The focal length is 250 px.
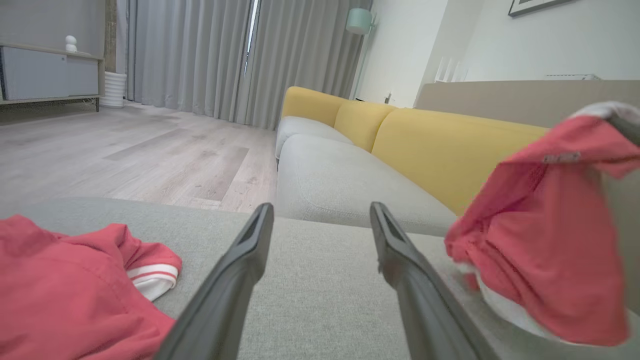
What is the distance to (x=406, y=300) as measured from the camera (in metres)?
0.074

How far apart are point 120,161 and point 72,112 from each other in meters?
1.316

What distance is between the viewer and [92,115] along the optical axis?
6.835ft

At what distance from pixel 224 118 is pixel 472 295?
3687mm

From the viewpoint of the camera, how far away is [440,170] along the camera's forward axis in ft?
3.275

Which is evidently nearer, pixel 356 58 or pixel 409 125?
pixel 409 125

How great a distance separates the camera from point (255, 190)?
4.696 ft

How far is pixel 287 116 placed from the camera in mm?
2668

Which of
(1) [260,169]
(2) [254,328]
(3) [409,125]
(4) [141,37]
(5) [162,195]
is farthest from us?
(4) [141,37]

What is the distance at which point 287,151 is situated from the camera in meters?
1.251

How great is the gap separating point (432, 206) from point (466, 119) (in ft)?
1.501

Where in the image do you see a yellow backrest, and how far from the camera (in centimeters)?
[440, 149], 103.7 centimeters

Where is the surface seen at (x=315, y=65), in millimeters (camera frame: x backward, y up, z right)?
(-3395, 1772, -70)

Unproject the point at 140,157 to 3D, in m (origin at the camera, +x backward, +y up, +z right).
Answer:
(-1.492, 0.212, -1.117)

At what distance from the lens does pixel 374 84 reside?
2710mm

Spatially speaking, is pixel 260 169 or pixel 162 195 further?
pixel 260 169

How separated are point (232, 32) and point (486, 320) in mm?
3810

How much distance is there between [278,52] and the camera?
3.264 metres
